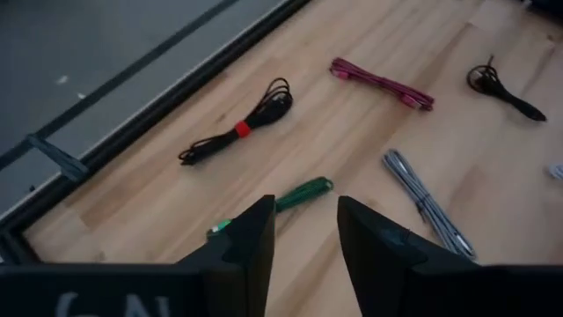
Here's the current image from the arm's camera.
- Aligning with the black frame rail at (18, 254). Lateral correction? Vertical correction in inches? Use signs: + is right and up.
= -13.1, -6.7
- How far must the jaws travel forward to reach the level of the black frame rail at (18, 254) in inches?
= 7.4
